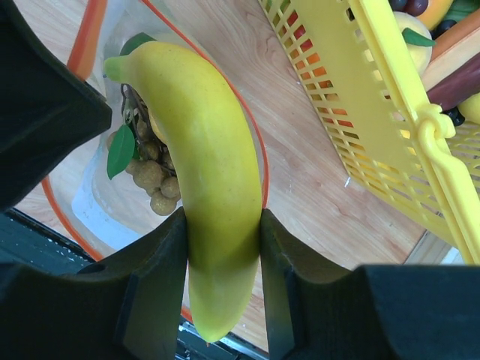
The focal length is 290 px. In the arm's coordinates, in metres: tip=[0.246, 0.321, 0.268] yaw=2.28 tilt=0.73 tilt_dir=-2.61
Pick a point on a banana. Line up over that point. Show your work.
Banana: pixel (203, 150)
Spot straight below the gripper: (225, 216)
Error right in the picture ≈ -0.012 m
Error up in the picture ≈ 0.035 m
Picture right, in the arm's axes = (cos(yaw), sin(yaw)) = (cos(2.28), sin(2.28)) = (-0.651, 0.759)
Picture up, in the arm's axes = (-sin(yaw), cos(yaw)) = (-0.759, -0.651)
Move = error right × picture right + error up × picture up = -0.012 × (-0.651, 0.759) + 0.035 × (-0.759, -0.651) = (-0.019, -0.032) m
New position = tip + move = (0.246, 0.321) + (-0.019, -0.032) = (0.227, 0.289) m
Distance to move = √((-0.019)² + (-0.032)²) = 0.037 m
Lined up before moving (within 0.02 m)? 0.037 ≥ 0.02, so no
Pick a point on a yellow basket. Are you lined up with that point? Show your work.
Yellow basket: pixel (352, 112)
Spot straight below the gripper: (225, 216)
Error right in the picture ≈ 0.139 m
Error up in the picture ≈ 0.062 m
Picture right, in the arm's axes = (cos(yaw), sin(yaw)) = (cos(2.28), sin(2.28)) = (-0.651, 0.759)
Picture up, in the arm's axes = (-sin(yaw), cos(yaw)) = (-0.759, -0.651)
Move = error right × picture right + error up × picture up = 0.139 × (-0.651, 0.759) + 0.062 × (-0.759, -0.651) = (-0.138, 0.065) m
New position = tip + move = (0.246, 0.321) + (-0.138, 0.065) = (0.108, 0.386) m
Distance to move = √((-0.138)² + 0.065²) = 0.153 m
Lined up (within 0.02 m)? 0.153 ≥ 0.02, so no
